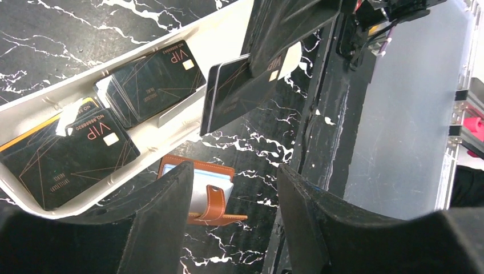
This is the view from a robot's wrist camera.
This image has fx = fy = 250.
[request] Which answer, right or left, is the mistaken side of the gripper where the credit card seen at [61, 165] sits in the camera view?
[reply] right
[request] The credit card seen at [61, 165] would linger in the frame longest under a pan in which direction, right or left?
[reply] left
